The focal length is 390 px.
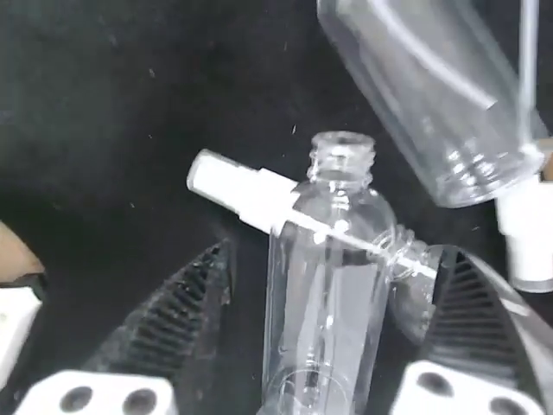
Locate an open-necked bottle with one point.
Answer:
[324,286]

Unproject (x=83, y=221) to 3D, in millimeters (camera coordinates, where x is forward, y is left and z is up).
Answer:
(167, 80, -8)

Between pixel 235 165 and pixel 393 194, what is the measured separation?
2.64 inches

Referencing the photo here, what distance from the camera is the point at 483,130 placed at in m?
0.129

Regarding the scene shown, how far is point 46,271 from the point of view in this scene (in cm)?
17.0

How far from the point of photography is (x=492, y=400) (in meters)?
0.069

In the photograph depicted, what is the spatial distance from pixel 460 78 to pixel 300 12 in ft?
0.218

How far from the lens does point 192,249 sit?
168 millimetres

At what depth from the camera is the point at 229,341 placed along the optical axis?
17.4 cm

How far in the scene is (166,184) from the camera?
0.539 ft

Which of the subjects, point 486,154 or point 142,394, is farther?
point 486,154

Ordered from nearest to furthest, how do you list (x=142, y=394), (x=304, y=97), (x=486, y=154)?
(x=142, y=394) < (x=486, y=154) < (x=304, y=97)

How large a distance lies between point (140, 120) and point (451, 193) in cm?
12.2

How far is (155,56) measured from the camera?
157 millimetres

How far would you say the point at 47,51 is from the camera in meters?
0.157

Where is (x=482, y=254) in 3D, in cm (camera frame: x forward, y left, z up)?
(16.8, -9.0, -2.2)

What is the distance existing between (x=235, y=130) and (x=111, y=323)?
10.0 centimetres

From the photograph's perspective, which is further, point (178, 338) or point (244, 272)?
point (244, 272)
